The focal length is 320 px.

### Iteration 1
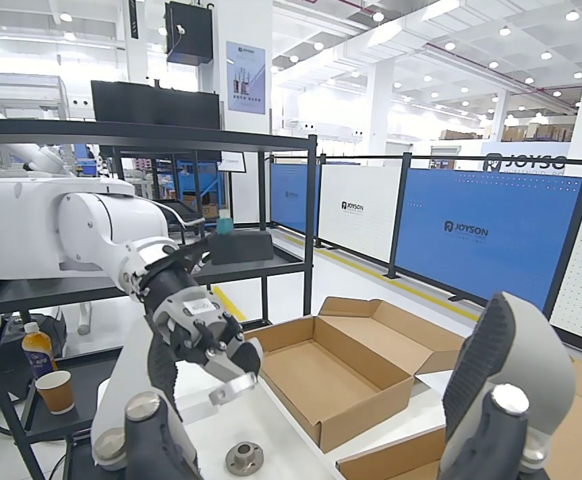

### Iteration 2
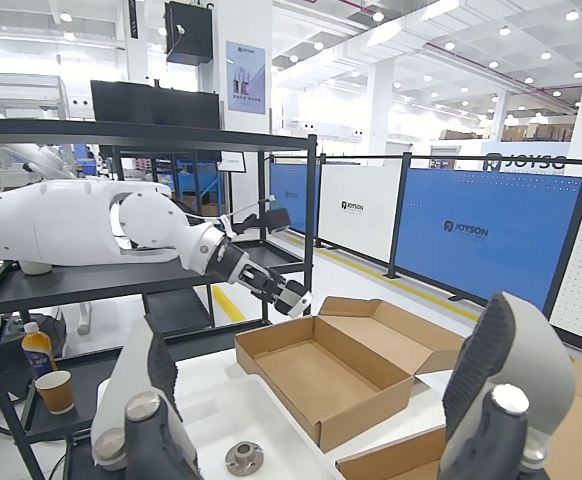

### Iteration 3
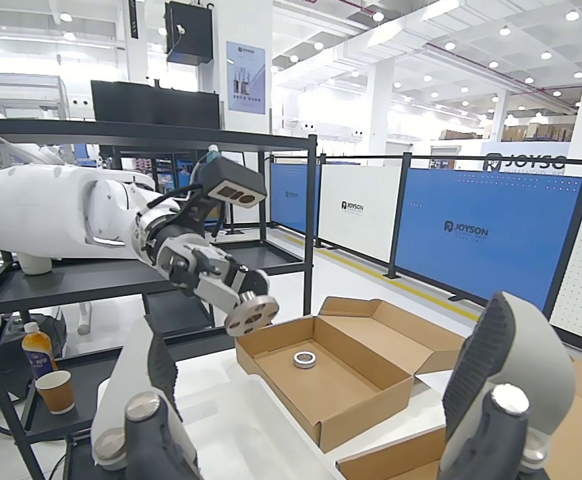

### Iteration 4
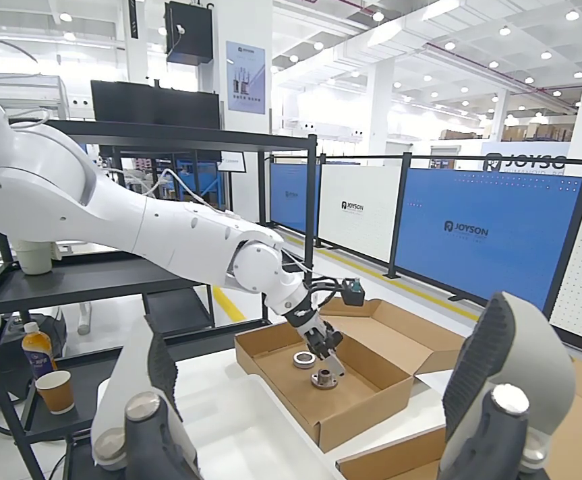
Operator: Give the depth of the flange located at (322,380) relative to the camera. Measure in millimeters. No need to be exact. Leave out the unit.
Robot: 590
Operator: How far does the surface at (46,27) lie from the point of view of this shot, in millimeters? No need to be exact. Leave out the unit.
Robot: 4944
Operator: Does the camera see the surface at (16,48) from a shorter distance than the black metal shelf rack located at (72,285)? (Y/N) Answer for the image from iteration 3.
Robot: N
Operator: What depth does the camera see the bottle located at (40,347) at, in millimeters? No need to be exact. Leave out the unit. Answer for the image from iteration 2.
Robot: 863
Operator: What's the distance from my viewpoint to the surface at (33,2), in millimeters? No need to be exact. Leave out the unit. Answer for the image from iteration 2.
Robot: 4420
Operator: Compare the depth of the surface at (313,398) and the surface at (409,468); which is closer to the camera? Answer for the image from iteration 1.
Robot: surface at (409,468)
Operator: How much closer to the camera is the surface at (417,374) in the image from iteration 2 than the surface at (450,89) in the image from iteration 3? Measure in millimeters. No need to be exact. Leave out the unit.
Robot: 5144
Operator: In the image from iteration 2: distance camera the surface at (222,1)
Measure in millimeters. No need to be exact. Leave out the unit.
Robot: 1802
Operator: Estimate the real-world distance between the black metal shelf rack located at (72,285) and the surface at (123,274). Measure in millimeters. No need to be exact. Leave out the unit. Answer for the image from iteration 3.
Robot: 110
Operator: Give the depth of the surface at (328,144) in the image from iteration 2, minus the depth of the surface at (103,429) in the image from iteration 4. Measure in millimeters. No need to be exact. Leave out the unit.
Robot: 5906
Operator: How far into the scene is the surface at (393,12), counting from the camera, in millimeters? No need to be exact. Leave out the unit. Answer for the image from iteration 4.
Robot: 4449
